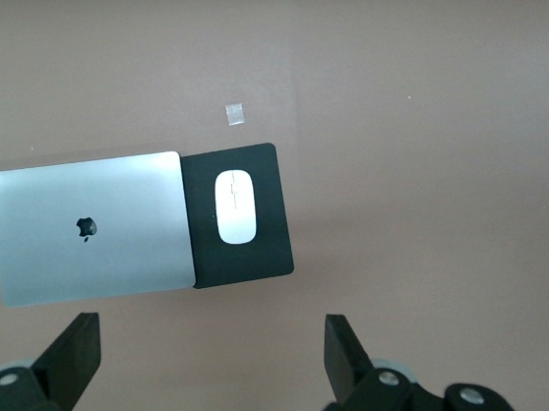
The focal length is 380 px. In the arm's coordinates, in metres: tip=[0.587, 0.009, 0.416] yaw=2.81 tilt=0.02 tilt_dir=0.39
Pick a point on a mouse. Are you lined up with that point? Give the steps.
Mouse: pixel (235, 204)
Spot straight below the gripper: (234, 192)
Error right in the picture ≈ 0.001 m
Error up in the picture ≈ -0.018 m
Picture right, in the arm's axes = (cos(yaw), sin(yaw)) = (cos(2.81), sin(2.81)) = (-0.946, 0.326)
Picture up, in the arm's axes = (-sin(yaw), cos(yaw)) = (-0.326, -0.946)
Move = error right × picture right + error up × picture up = 0.001 × (-0.946, 0.326) + (-0.018) × (-0.326, -0.946) = (0.005, 0.017) m
Target = tip + move = (0.587, 0.009) + (0.005, 0.017) = (0.592, 0.026) m
Length of the move = √(0.005² + 0.017²) = 0.018 m
Lined up (within 0.02 m)? 0.018 < 0.02, so yes
